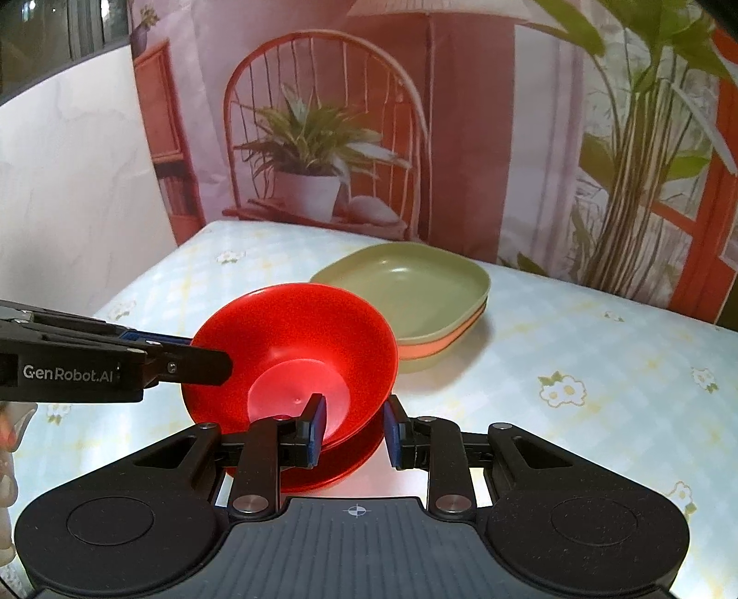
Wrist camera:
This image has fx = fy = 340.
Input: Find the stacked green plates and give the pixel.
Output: 406,281
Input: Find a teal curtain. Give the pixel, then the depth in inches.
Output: No teal curtain in view, so I can't say.
